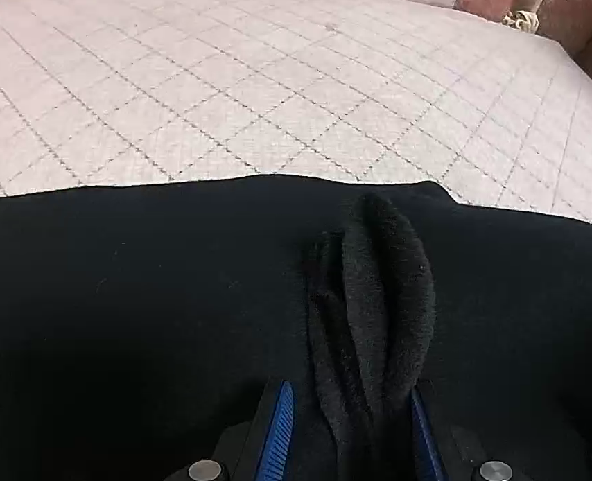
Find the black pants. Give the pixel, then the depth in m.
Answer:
(75,338), 0.113 m

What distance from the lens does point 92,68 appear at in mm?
247

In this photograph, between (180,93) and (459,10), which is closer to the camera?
(180,93)

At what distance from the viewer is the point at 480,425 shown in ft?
0.376

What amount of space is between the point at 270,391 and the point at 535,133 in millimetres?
291

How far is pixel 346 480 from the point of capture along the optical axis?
9.9cm

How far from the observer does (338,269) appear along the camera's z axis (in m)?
0.134

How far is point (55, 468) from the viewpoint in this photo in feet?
0.305

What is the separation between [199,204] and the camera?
0.495ft

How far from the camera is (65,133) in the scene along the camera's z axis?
0.204 metres

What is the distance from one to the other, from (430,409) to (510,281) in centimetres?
7.5

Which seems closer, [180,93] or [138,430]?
[138,430]

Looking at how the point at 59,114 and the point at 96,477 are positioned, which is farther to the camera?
the point at 59,114

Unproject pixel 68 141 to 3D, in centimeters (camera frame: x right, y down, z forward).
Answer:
(-12.2, -5.6, 20.1)

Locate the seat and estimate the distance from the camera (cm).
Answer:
(214, 82), 24.9 cm

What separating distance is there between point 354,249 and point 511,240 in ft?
0.234

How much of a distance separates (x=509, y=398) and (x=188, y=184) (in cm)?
13.8

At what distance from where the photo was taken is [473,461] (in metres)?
0.072

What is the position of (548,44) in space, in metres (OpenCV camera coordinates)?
(0.349, -0.298, 0.492)
